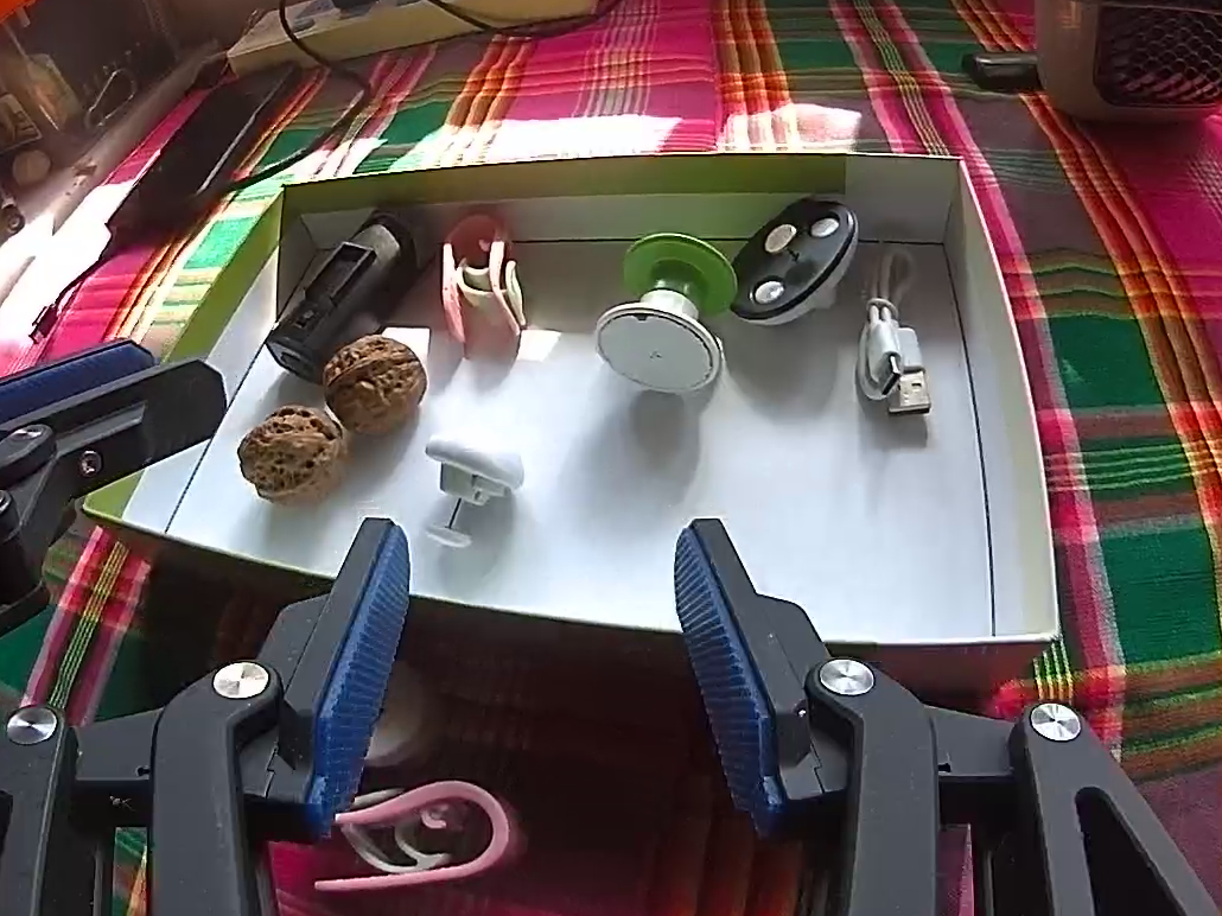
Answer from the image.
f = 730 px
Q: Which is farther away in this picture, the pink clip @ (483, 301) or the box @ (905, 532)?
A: The pink clip.
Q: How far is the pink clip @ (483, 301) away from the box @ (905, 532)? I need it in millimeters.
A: 142 mm.
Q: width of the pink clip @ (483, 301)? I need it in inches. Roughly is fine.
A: 1 in.
